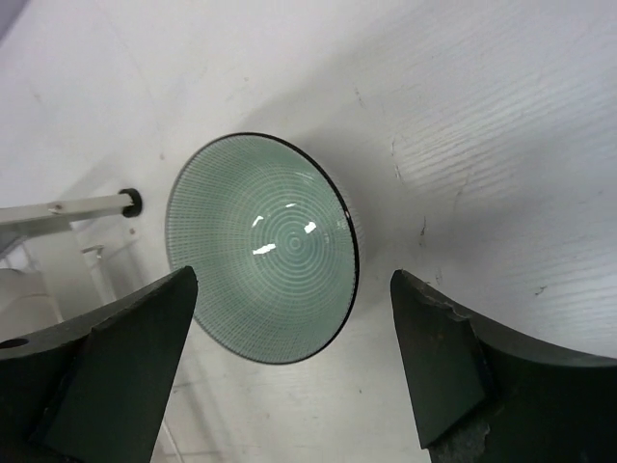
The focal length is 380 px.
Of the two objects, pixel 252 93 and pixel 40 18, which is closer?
pixel 252 93

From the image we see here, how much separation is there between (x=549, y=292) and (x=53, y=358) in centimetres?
19.7

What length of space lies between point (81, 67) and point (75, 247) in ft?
0.55

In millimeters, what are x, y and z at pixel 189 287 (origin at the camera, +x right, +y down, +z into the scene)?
(-45, 19, 143)

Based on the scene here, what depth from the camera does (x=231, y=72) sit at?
0.25m

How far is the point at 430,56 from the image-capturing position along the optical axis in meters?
0.19

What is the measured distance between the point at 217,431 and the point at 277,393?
0.08 metres

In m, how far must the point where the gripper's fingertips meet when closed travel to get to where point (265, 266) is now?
0.08

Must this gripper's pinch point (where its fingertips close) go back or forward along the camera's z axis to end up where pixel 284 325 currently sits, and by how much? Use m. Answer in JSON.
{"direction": "forward", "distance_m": 0.061}

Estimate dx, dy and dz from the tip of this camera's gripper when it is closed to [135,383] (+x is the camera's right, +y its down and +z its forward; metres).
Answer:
(-0.039, 0.022, -0.051)

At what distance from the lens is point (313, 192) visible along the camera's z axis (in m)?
0.21

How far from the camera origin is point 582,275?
172 mm

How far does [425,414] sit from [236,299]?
13.9 centimetres

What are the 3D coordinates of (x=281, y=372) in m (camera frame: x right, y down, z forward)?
(-0.019, 0.097, 0.269)

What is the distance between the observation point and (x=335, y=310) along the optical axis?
0.635 ft

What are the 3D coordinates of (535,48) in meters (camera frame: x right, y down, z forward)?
(0.101, -0.084, 0.167)

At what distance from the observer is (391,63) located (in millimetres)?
197

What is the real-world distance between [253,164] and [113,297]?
231 millimetres

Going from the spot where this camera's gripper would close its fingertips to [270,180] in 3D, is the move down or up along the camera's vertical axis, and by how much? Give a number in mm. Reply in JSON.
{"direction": "up", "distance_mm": 49}

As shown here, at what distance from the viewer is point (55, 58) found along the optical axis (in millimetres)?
336

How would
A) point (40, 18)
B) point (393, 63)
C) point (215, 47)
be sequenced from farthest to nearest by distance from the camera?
point (40, 18) > point (215, 47) > point (393, 63)

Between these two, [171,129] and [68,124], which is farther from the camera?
[68,124]

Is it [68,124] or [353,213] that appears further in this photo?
[68,124]

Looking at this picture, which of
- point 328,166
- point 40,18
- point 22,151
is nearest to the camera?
point 328,166

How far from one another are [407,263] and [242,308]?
0.10 m

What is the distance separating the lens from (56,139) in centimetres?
35.5

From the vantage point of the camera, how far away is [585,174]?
165 millimetres
